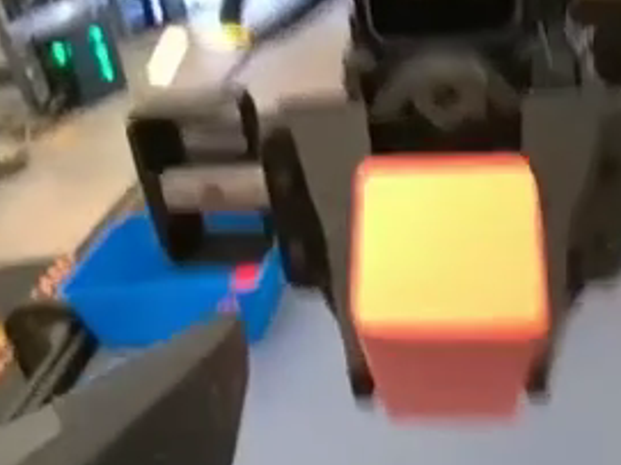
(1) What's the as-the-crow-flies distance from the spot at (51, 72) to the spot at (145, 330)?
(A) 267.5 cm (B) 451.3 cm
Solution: B
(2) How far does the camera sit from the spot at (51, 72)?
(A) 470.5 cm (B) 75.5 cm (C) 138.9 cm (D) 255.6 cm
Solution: A
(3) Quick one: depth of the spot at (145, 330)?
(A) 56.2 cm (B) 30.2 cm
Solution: A
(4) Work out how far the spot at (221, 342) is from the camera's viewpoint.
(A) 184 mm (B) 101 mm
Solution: B
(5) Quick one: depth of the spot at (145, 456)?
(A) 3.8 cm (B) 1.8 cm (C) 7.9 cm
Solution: C
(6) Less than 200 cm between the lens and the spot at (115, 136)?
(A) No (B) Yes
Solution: A
